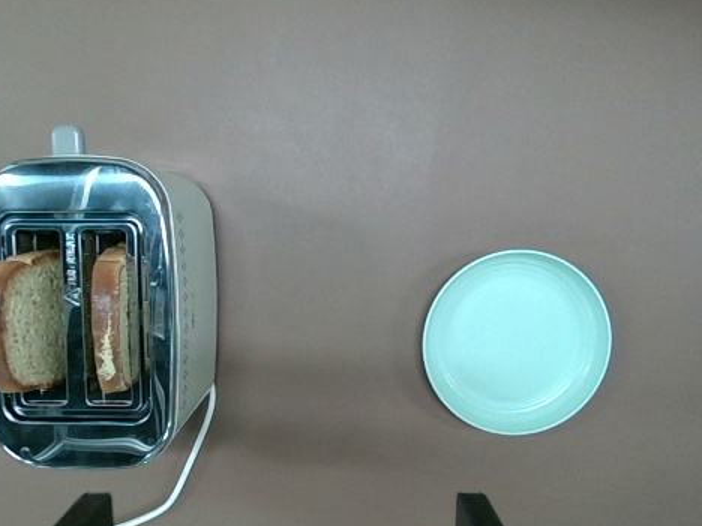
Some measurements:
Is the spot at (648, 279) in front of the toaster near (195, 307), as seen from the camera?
no
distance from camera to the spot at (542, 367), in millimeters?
637 millimeters
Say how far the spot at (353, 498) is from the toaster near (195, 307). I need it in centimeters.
29.6 centimeters
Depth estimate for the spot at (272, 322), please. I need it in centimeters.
63.1 centimeters
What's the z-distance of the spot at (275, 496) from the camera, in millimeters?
645 millimeters
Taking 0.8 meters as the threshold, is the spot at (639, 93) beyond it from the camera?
no
